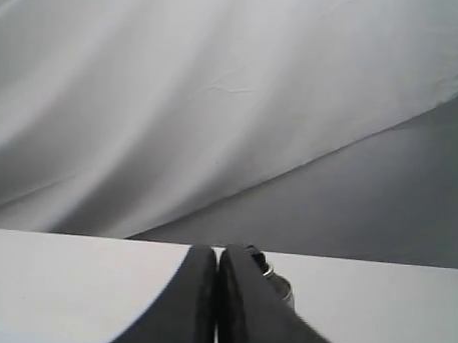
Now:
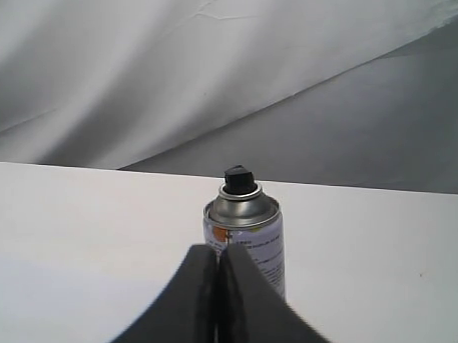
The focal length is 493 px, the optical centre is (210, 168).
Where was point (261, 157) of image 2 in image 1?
[272, 225]
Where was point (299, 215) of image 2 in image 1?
[310, 289]
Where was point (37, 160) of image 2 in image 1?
[50, 229]
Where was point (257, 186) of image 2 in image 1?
[268, 266]
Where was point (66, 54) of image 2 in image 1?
[84, 124]
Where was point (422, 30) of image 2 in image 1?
[428, 104]
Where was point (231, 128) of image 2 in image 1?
[242, 196]
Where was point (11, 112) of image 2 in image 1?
[28, 179]
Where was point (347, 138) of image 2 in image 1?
[358, 207]
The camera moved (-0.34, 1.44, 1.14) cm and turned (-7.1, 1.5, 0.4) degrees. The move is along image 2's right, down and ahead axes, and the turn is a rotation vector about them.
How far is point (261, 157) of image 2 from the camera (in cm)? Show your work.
In image 1: (272, 225)
Lens distortion: small
With the camera's turn undone = (272, 225) rotated by (7.1, -1.5, -0.4) degrees = (259, 163)
Parallax in y = 163 - 157 = 6 px, too small to triangulate
Estimated depth ≈ 103.3 cm
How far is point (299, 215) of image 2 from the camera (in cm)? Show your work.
In image 1: (310, 289)
Lens distortion: small
With the camera's turn undone = (310, 289) rotated by (7.1, -1.5, -0.4) degrees = (295, 225)
Parallax in y = 225 - 215 = 10 px
Pixels from centre = 225 - 168 = 57 px
Depth = (focal length × move down - pixels from centre × move ahead) / parallax = (493 × 1.44 - 57 × 1.14) / 10 = (709.92 - 64.98) / 10 = 644.94 / 10 = 64.5 cm
